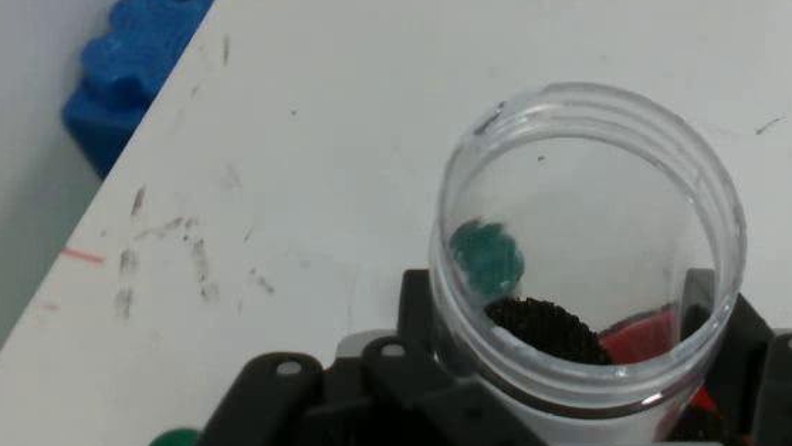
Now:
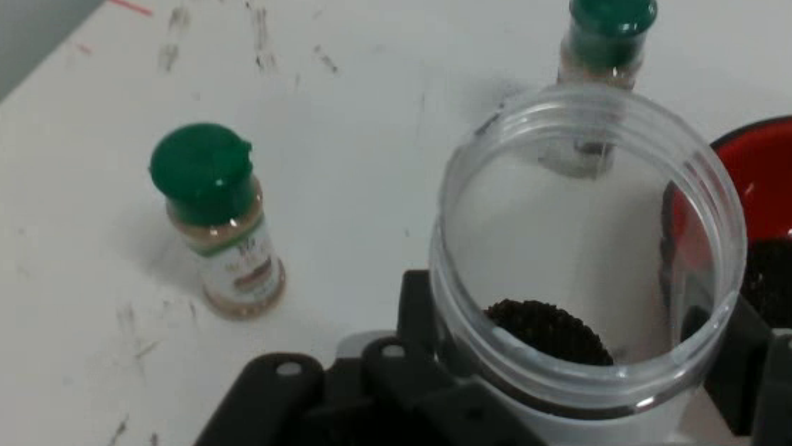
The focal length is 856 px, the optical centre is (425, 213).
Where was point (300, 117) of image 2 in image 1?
[247, 342]
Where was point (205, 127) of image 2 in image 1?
[177, 433]
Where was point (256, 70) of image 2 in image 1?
[202, 301]
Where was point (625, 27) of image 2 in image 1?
[497, 279]
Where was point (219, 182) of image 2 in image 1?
out of view
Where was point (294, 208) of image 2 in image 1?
hidden
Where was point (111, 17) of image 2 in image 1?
[68, 270]
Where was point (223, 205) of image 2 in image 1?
out of view
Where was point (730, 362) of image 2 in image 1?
on the gripper
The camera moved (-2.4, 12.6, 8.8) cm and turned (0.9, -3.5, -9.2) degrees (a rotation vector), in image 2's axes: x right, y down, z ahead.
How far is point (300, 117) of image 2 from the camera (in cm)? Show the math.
Same point in image 1: (247, 342)
Lens distortion: small
Corrected for the turn = (247, 342) rotated by (-0.9, 3.5, 9.2) degrees = (281, 328)
Shift in y = 328 - 117 = 211 px
Pixels from centre = 328 - 213 = 115 px
Depth = (focal length * move down - pixels from centre * move ahead) / shift = (856 * 12.6 - 115 * 8.8) / 211 = (10785.6 - 1012) / 211 = 9773.6 / 211 = 46.3 cm
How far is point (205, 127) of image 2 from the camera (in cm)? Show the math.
Same point in image 1: (177, 433)
Lens distortion: small
Corrected for the turn = (177, 433) rotated by (-0.9, 3.5, 9.2) degrees = (199, 406)
Shift in y = 406 - 127 = 279 px
Pixels from centre = 406 - 213 = 193 px
Depth = (focal length * move down - pixels from centre * move ahead) / shift = (856 * 12.6 - 193 * 8.8) / 279 = (10785.6 - 1698.4) / 279 = 9087.2 / 279 = 32.6 cm
